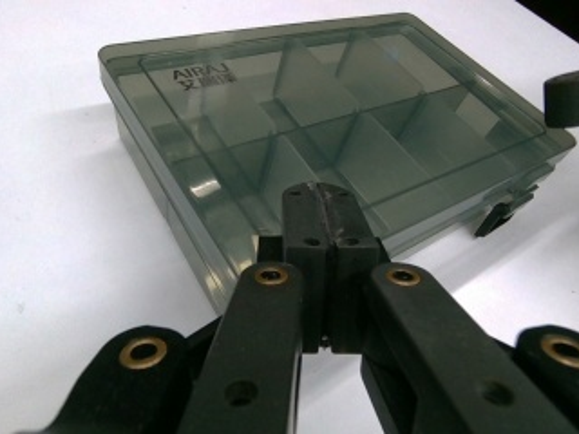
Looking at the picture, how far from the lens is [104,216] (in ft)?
0.561

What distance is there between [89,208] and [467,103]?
219mm

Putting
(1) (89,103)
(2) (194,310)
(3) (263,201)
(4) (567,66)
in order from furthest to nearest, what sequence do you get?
(4) (567,66) > (1) (89,103) > (3) (263,201) > (2) (194,310)

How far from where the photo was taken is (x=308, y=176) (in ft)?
0.504

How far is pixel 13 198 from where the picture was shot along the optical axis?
6.56 inches

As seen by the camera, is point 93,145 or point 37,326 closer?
point 37,326

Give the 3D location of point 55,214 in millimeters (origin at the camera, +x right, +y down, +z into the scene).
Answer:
(-100, -1, 167)

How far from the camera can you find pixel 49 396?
0.419 ft

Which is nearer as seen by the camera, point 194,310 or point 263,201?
point 194,310

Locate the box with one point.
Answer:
[330, 116]

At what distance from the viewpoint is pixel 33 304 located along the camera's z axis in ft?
0.469

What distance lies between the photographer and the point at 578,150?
29.6 cm

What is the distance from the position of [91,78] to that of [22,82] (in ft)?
0.110

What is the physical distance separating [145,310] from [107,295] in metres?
0.016

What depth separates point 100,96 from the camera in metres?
0.214

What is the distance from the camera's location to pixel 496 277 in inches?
7.94

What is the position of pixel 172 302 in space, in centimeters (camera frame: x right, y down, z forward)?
(-4.6, 3.4, 15.5)

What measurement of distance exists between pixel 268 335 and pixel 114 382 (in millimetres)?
22
